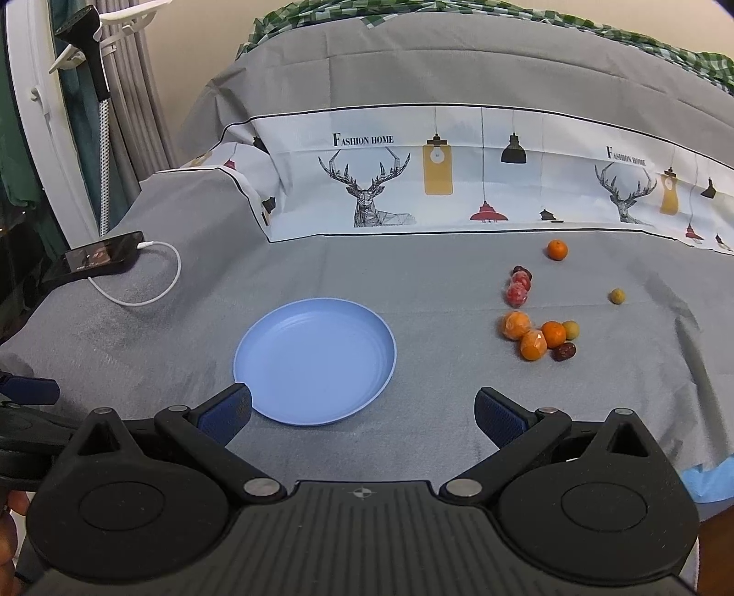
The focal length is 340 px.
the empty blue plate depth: 0.43 meters.
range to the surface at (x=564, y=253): 0.53 meters.
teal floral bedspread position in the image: No teal floral bedspread in this image.
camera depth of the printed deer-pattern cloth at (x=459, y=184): 0.69 meters.
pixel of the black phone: (x=103, y=255)
